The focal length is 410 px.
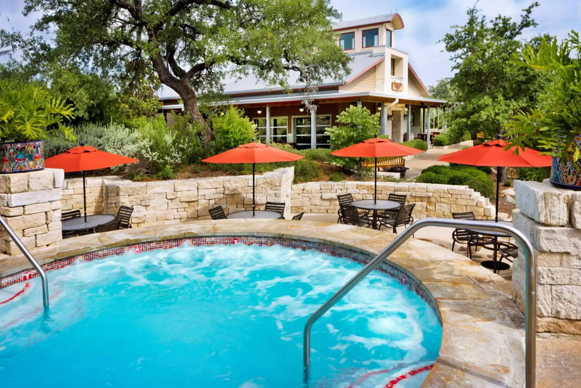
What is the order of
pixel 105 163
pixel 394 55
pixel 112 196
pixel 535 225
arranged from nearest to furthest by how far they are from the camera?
pixel 535 225, pixel 105 163, pixel 112 196, pixel 394 55

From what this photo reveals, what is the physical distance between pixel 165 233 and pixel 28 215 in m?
2.03

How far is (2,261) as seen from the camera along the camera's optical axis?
571cm

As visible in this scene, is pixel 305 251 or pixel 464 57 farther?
pixel 464 57

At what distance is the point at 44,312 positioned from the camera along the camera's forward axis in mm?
5250

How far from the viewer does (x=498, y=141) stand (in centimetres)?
744

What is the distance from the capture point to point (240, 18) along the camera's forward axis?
40.8ft

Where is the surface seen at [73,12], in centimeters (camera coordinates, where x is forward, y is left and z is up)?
(1230, 644, 540)

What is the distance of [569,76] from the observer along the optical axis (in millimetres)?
3270

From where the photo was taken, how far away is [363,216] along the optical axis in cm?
953

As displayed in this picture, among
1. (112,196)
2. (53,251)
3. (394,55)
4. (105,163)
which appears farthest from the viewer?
(394,55)

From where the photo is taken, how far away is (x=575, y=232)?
10.7 ft

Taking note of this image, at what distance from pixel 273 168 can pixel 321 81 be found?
391 centimetres

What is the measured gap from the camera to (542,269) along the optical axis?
131 inches

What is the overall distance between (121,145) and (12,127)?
632cm

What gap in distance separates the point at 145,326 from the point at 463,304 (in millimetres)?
3718

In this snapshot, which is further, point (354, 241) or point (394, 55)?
point (394, 55)

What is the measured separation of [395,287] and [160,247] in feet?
13.0

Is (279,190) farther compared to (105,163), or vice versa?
(279,190)

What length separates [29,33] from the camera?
40.5 feet

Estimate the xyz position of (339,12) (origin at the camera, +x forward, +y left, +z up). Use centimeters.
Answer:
(1442, -170, 631)

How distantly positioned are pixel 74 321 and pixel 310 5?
10.2 metres

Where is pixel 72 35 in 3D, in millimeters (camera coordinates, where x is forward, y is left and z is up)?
(11797, 6207, 4520)
